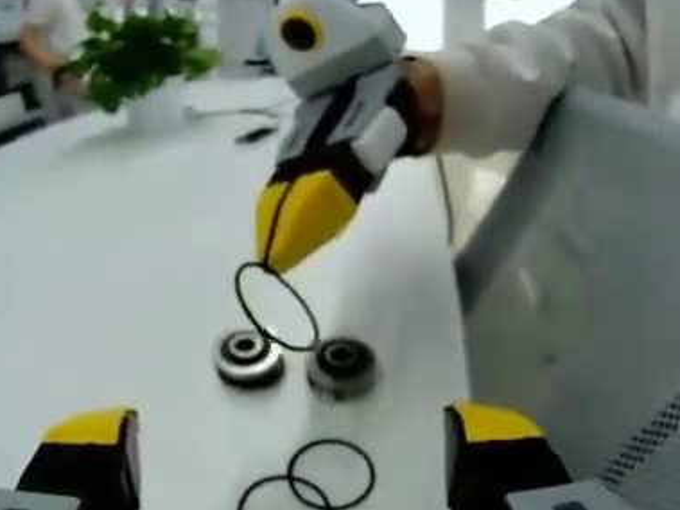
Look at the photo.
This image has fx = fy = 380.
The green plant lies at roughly 70.3 centimetres from the camera.
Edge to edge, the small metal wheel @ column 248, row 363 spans 4.0 centimetres.
